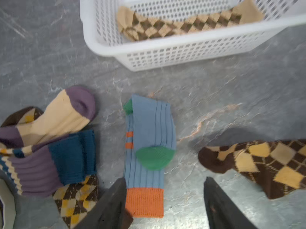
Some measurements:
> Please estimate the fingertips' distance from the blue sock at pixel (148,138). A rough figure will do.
5 inches
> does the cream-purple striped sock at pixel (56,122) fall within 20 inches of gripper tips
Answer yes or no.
Yes
